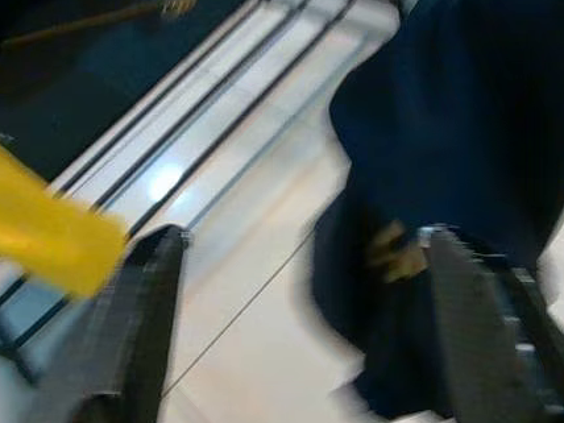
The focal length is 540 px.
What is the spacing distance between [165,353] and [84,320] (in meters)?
0.016

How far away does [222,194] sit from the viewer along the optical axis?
105.9cm

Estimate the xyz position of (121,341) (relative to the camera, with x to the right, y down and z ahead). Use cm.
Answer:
(-2.2, 1.8, 7.4)

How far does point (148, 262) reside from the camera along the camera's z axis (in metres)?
0.090

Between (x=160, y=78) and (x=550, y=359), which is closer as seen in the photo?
(x=550, y=359)

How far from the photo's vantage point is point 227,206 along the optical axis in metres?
1.039

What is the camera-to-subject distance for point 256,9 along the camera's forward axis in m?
1.334

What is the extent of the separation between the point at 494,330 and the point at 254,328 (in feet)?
2.761

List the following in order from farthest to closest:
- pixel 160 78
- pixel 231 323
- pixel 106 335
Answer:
1. pixel 160 78
2. pixel 231 323
3. pixel 106 335

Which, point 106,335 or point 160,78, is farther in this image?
point 160,78

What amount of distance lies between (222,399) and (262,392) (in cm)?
6.9

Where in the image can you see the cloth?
(498, 112)

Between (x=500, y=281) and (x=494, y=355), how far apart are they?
12 mm

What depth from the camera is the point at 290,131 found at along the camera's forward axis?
3.583 feet

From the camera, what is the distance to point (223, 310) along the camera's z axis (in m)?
0.934

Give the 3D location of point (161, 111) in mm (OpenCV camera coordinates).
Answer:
(-286, -238, 1244)

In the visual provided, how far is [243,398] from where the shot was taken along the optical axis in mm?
856

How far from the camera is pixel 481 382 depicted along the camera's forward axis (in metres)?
0.087
